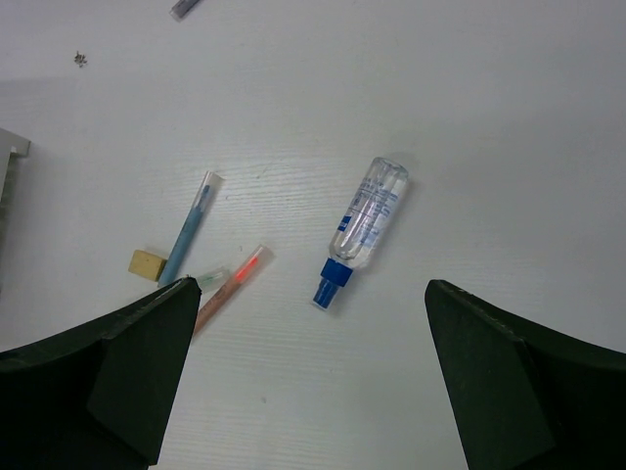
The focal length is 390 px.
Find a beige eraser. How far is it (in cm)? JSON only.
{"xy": [147, 264], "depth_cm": 36.0}
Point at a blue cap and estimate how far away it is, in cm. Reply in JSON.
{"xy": [335, 274], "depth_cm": 30.3}
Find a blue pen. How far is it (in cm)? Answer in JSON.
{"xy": [211, 180], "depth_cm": 36.8}
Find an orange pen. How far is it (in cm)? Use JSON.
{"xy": [261, 255], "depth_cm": 34.4}
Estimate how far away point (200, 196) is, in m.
0.364
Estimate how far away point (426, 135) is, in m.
0.326
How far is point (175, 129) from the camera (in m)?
0.388
